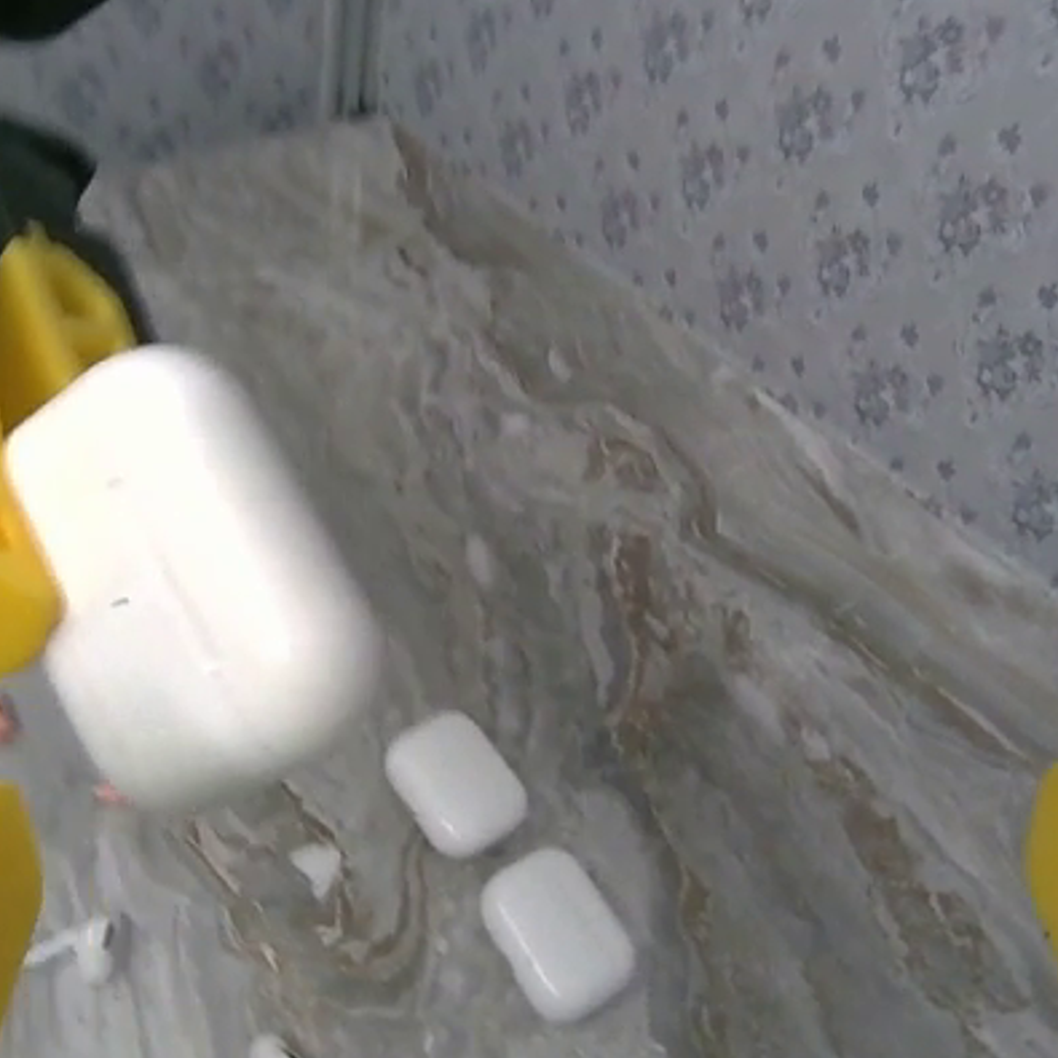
Which way should the camera turn, right or left, for the white charging case located at column 215, row 646 to leave the frame before whatever is at the centre of the current view does?
Right
If the camera turned toward the white earbud located at column 92, row 941 and badly overshot, from which edge of the view would the white earbud located at column 92, row 941 leave, left or right?
Right
